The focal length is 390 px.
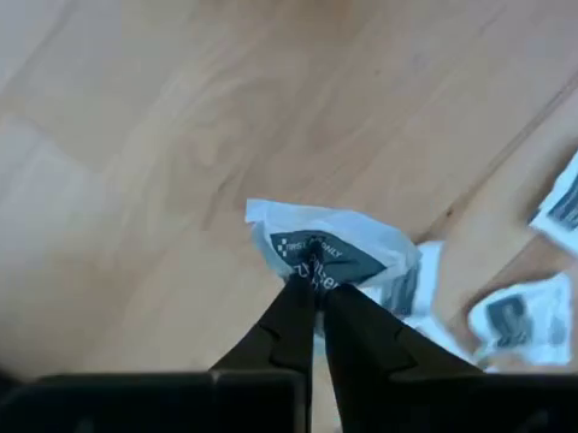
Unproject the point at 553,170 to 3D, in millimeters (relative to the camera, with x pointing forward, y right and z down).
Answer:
(187, 126, -22)

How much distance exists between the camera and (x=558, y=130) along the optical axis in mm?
182

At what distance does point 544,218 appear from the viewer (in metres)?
0.194

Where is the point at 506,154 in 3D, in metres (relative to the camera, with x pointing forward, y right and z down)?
(0.184, 0.101, -0.029)

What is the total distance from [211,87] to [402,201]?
0.334ft

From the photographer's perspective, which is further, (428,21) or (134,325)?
(134,325)

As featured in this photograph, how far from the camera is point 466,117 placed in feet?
0.582

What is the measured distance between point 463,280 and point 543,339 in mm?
60

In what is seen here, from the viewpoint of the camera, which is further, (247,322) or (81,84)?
(247,322)

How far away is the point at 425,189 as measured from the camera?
186 millimetres

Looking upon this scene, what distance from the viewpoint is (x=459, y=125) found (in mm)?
178

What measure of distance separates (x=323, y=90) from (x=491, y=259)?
4.71 inches

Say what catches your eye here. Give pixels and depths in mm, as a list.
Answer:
- wooden table [108, 144]: 170 mm

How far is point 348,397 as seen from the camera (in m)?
0.078

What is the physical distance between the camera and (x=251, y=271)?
0.630 ft

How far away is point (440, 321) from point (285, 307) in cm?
15.3

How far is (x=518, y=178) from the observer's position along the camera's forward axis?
0.614 ft

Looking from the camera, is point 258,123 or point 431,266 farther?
point 431,266
